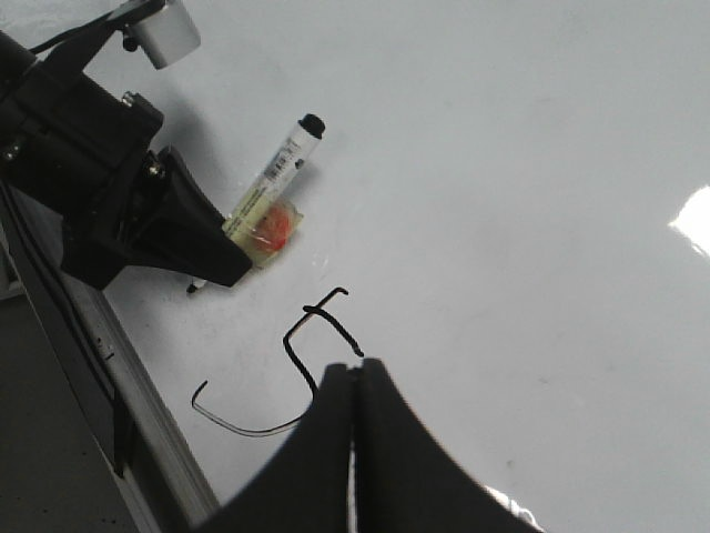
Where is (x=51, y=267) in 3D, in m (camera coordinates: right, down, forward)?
(-0.209, 0.008, 0.372)

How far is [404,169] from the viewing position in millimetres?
315

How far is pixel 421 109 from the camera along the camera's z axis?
322mm

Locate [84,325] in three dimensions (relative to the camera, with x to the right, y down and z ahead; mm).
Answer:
(-178, 46, 354)

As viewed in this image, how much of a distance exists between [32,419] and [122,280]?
906mm

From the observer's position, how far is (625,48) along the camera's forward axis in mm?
290

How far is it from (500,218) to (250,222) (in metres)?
0.141

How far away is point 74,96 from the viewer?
9.59 inches

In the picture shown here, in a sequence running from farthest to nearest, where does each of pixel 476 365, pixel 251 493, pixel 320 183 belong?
pixel 320 183 → pixel 476 365 → pixel 251 493

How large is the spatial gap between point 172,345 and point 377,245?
0.466ft

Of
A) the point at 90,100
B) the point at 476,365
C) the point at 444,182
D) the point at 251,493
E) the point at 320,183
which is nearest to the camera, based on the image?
the point at 251,493

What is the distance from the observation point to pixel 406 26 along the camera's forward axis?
1.116ft

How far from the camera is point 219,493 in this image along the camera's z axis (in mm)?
303

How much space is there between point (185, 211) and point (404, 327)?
12.8cm

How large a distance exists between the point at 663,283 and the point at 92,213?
265 mm

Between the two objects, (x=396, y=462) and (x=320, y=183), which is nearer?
(x=396, y=462)

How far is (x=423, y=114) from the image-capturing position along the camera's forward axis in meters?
0.320

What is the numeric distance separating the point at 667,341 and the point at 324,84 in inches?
9.51

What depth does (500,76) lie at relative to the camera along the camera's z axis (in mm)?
310

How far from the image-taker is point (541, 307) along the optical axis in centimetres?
27.0

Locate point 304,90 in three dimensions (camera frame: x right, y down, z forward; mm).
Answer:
(-36, -107, 354)

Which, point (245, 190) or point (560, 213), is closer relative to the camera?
point (560, 213)

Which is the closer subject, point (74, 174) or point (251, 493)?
point (251, 493)
